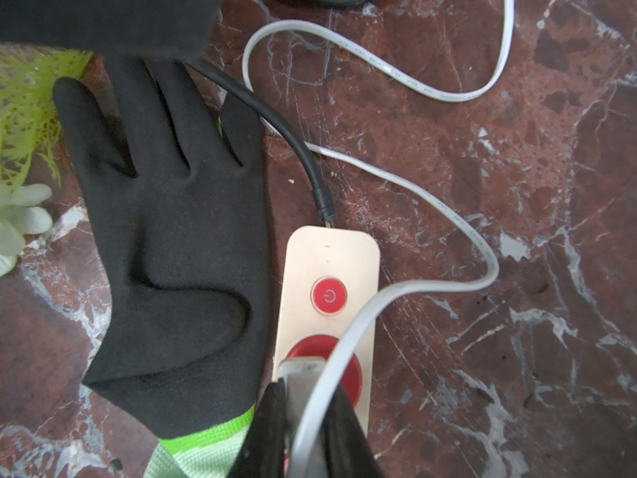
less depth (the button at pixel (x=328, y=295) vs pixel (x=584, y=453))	button at pixel (x=328, y=295)
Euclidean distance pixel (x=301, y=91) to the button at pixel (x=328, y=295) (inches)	4.8
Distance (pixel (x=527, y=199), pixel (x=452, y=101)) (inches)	3.0
